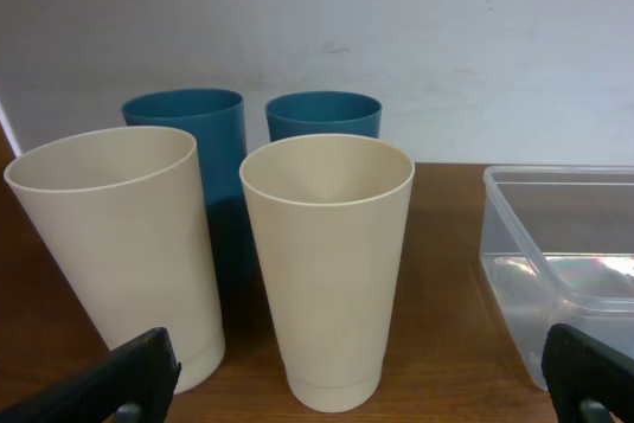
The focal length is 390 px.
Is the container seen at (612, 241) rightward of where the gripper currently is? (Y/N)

Y

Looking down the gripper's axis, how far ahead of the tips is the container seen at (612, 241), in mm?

~284 mm

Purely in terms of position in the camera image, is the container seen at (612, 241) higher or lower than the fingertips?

Higher

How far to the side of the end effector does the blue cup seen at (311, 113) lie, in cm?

Left by 4.5 cm

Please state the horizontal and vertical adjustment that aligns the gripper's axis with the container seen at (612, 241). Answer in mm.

Right by 267 mm, down by 138 mm

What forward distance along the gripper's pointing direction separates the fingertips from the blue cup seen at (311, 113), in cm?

~26.2 cm

